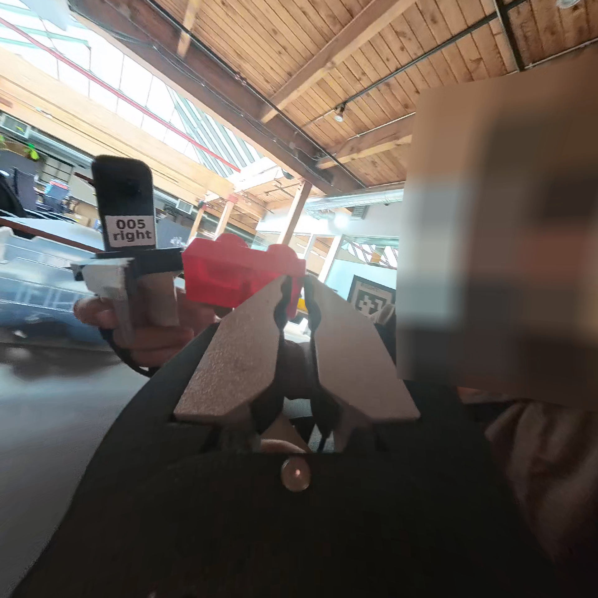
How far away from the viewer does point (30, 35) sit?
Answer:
Close to 387.2 centimeters.
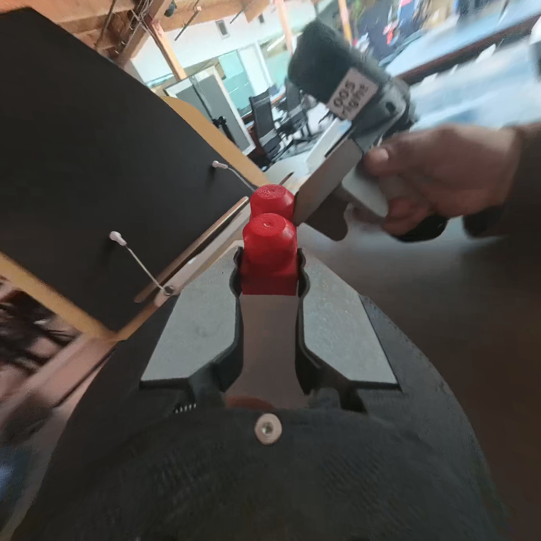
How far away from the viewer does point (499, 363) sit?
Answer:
Close to 16.1 centimeters.
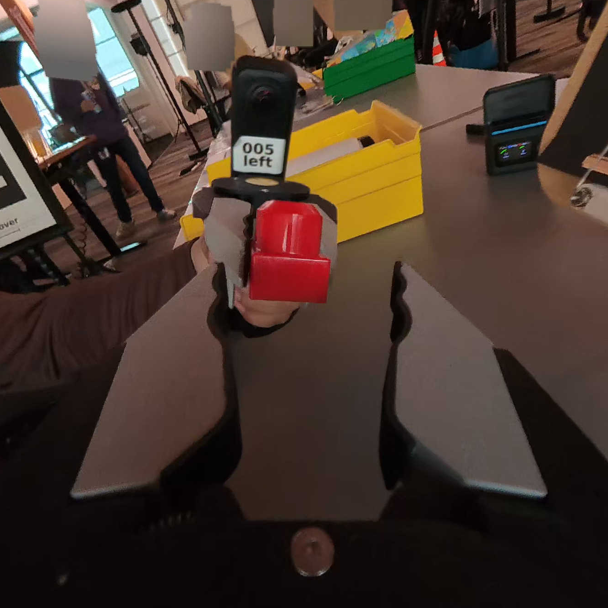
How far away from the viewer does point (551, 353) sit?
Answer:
Close to 24.6 centimeters.
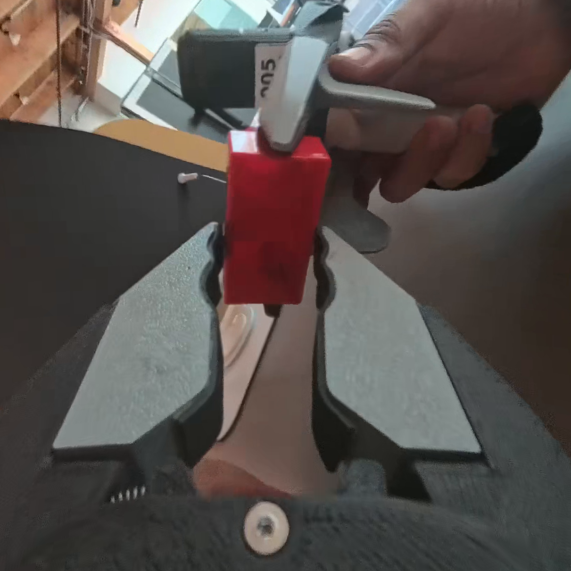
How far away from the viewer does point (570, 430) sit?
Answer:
Close to 14.9 centimeters.
